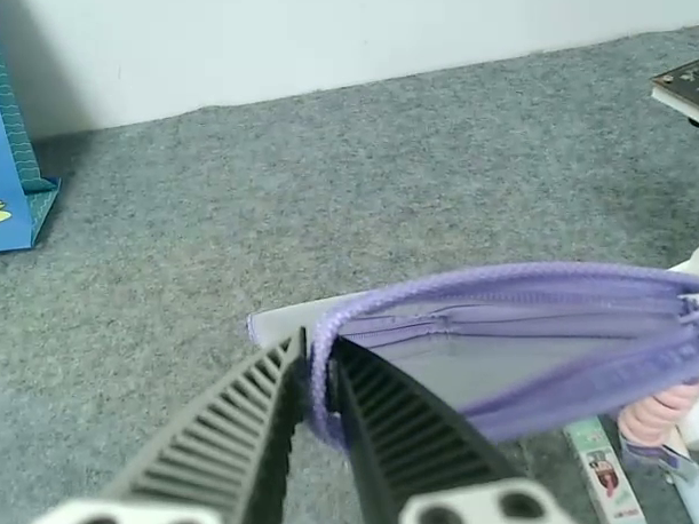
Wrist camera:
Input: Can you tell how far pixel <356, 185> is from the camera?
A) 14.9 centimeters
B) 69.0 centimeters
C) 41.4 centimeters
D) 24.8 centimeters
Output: C
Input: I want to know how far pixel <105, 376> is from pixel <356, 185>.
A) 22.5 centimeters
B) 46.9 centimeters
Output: A
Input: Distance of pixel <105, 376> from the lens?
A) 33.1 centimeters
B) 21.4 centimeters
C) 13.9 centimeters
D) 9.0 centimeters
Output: A
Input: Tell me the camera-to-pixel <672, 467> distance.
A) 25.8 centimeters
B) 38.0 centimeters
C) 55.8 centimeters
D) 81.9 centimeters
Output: A
